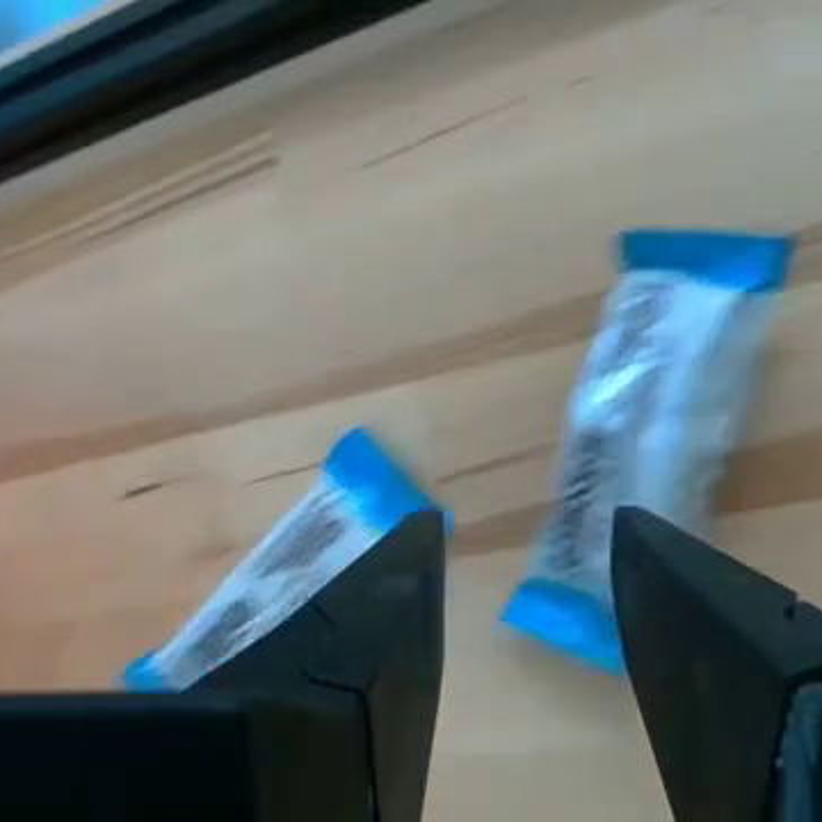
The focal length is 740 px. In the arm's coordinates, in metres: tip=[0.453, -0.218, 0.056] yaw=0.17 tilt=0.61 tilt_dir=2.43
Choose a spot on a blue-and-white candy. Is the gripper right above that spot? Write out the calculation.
Blue-and-white candy: pixel (651, 434)
Spot straight below the gripper: (626, 521)
Gap right in the picture ≈ 0.010 m
Gap up in the picture ≈ 0.018 m
Picture right, in the arm's axes = (cos(yaw), sin(yaw)) = (cos(0.17), sin(0.17)) = (0.986, 0.169)
Picture up, in the arm's axes = (-sin(yaw), cos(yaw)) = (-0.169, 0.986)
Move = gap right · picture right + gap up · picture up = 0.010 · (0.986, 0.169) + 0.018 · (-0.169, 0.986) = (0.007, 0.019) m
Goal = tip + move = (0.453, -0.218) + (0.007, 0.019) = (0.460, -0.199) m
Length of the move = √(0.007² + 0.019²) = 0.02025 m
Lined up (within 0.02 m)? 0.02025 ≥ 0.02, so no
